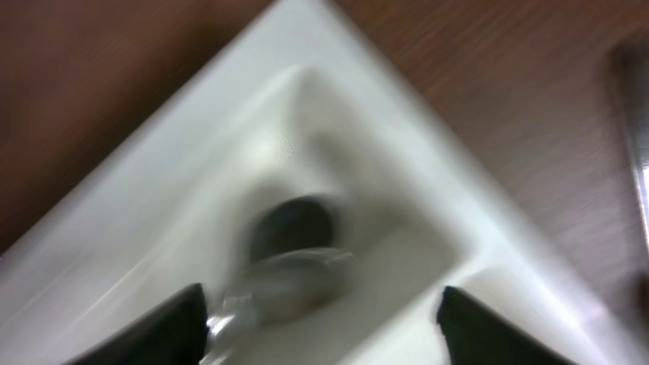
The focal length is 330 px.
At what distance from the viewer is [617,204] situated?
0.556ft

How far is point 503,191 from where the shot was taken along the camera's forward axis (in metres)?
0.169

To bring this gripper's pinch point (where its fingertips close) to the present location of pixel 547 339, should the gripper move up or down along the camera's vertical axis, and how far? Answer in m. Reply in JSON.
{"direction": "down", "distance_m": 0.051}

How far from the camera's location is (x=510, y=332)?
0.216ft

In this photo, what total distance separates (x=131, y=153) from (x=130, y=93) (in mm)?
63

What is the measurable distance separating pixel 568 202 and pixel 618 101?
0.183 feet

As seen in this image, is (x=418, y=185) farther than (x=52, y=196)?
No

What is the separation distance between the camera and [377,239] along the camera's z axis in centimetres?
17.0

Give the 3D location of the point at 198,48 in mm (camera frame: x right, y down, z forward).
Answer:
(-62, -67, 164)

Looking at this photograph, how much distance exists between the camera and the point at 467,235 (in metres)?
0.125

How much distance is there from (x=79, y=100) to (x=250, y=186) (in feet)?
0.323

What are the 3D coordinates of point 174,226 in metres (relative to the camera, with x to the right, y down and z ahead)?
(-0.075, 0.023, 0.168)

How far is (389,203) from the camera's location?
0.168 metres

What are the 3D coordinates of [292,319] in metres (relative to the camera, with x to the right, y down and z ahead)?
(-0.015, 0.073, 0.174)

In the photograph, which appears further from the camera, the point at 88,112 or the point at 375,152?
the point at 88,112

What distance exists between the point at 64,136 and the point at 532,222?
0.812ft

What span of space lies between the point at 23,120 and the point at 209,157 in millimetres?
113

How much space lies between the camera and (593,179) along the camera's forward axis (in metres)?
0.168

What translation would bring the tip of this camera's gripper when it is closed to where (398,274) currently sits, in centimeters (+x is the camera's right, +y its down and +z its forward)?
(3.5, 0.7, 5.4)

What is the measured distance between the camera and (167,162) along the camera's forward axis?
4.76 inches

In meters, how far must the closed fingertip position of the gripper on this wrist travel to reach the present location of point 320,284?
0.079

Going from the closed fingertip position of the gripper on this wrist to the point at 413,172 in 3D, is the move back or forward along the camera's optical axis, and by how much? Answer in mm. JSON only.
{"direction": "forward", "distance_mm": 29}

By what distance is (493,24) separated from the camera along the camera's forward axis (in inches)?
6.38

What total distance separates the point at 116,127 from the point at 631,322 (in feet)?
0.954

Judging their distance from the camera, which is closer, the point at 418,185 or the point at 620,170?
the point at 418,185
